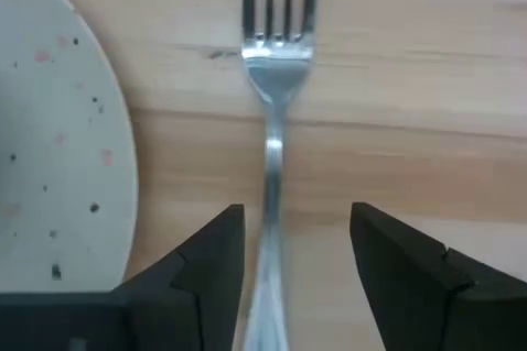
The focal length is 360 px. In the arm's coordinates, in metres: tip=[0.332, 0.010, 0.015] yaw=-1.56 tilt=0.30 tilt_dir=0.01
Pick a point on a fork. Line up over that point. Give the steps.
Fork: at (275, 121)
Where the gripper would land: (291, 197)
Offset right in the image ≈ -0.007 m
Offset up in the image ≈ 0.030 m
Image right, in the arm's axes = (cos(yaw), sin(yaw)) = (cos(-1.56), sin(-1.56)) = (0.011, -1.000)
Image up, in the arm's axes = (-sin(yaw), cos(yaw)) = (1.000, 0.011)
Move = offset right * image right + offset up * image up = -0.007 * (0.011, -1.000) + 0.030 * (1.000, 0.011) = (0.030, 0.007) m
Target = tip + move = (0.332, 0.010) + (0.030, 0.007) = (0.362, 0.017) m
Distance to move = sqrt(0.030^2 + 0.007^2) = 0.031 m
Already lined up (within 0.02 m)? 0.031 >= 0.02, so no
